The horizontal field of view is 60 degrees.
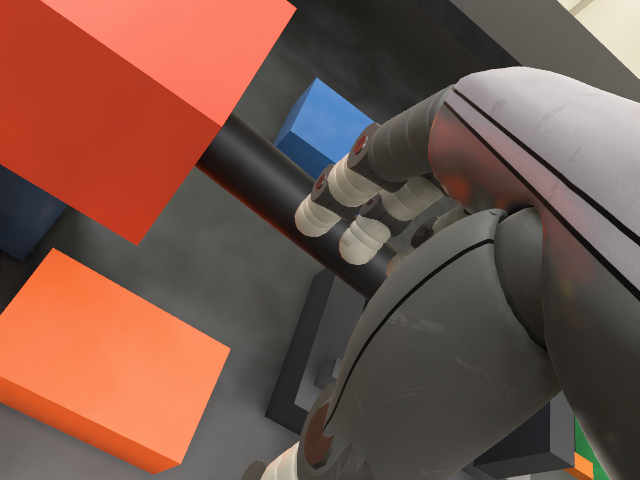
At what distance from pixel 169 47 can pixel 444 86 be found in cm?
64.9

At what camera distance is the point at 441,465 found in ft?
0.282

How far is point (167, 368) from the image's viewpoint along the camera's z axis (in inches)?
13.75

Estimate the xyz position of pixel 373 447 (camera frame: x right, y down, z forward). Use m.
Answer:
(0.008, 0.033, 0.088)

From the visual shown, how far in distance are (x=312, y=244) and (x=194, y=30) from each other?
127mm

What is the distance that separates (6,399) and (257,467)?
0.270m

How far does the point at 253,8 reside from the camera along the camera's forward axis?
10.31 inches

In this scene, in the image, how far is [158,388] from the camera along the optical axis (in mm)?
341

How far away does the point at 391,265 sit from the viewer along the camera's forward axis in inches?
8.13

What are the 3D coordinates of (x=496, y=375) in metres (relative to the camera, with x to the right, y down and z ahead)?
(0.024, 0.018, 0.075)

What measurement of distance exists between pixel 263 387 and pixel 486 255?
384 mm

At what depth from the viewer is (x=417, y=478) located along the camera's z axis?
8.8cm

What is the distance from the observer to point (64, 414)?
318 millimetres

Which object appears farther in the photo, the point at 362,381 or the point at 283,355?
the point at 283,355

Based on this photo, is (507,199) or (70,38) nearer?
(507,199)

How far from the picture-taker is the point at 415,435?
8.3cm

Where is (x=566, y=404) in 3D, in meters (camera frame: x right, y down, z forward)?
(0.181, 0.120, 0.407)

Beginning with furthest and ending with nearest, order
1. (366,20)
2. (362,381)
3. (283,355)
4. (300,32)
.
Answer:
(366,20) → (300,32) → (283,355) → (362,381)

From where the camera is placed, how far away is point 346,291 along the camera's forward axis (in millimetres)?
467

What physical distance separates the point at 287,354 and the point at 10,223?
8.90 inches

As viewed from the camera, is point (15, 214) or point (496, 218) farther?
point (15, 214)

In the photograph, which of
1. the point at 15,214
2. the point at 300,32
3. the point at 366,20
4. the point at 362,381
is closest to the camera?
the point at 362,381

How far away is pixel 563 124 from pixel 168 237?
15.76 inches
